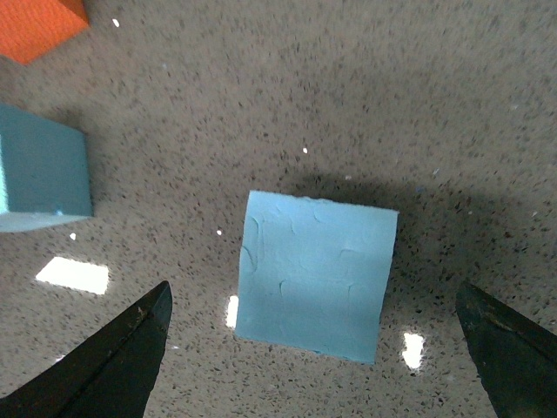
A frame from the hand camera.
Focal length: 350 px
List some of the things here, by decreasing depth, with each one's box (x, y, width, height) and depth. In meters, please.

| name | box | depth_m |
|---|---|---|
| orange block | [0, 0, 89, 64] | 0.222 |
| light blue cube | [0, 104, 92, 129] | 0.196 |
| light blue cube | [235, 192, 163, 172] | 0.135 |

